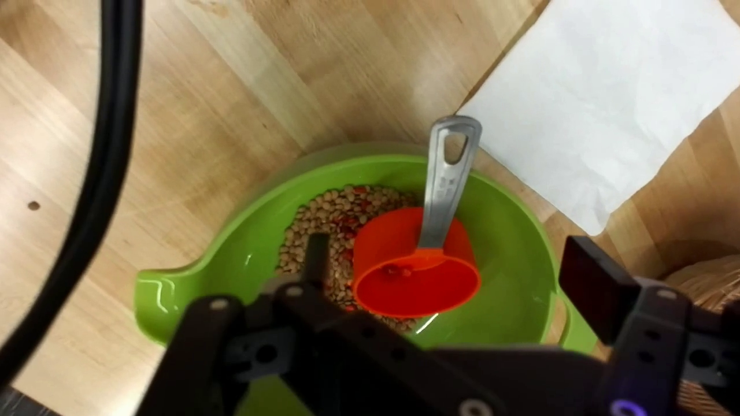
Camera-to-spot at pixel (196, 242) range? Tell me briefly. I'd say 27.3 cm.
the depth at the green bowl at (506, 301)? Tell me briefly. The green bowl at (506, 301) sits about 26.1 cm away.
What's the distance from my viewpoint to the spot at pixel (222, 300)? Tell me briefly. Its depth is about 10.8 cm.
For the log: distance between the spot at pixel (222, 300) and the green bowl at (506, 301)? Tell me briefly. It comes to 19.8 cm.
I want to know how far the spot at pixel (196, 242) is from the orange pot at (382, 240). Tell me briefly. 12.6 cm or so.
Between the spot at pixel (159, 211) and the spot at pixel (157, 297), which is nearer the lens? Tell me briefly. The spot at pixel (157, 297), I think.
